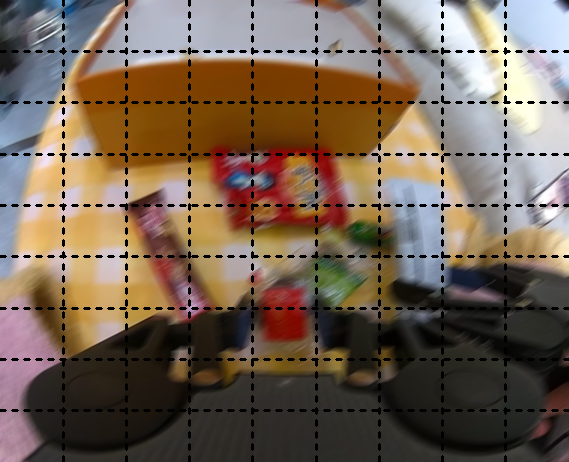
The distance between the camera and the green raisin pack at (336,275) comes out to 19.9 cm.
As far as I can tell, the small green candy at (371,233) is 24.2 cm from the camera.
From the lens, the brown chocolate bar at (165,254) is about 19.2 cm away.
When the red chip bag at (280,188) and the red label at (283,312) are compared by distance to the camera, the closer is the red label.
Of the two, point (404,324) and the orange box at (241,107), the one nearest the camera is point (404,324).
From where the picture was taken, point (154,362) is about 6.3 cm away.
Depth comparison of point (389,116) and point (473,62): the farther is point (473,62).
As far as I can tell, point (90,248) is 18.6 cm from the camera.
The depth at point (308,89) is 18.6 cm.
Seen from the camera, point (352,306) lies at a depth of 22.7 cm.
